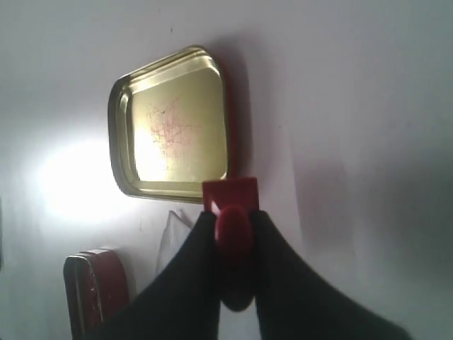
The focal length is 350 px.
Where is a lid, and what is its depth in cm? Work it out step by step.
Pixel: (168, 123)
Endpoints: (163, 58), (172, 199)
Size in pixels = sqrt((172 - 163)**2 + (199 - 58)**2) = 141 px
Actual size ~ 9.1 cm
Depth = focal length * actual size / size in pixels = 350 * 9.1 / 141 = 22.6 cm
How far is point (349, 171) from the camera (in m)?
0.142
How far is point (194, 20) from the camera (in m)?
0.208
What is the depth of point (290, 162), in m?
0.162
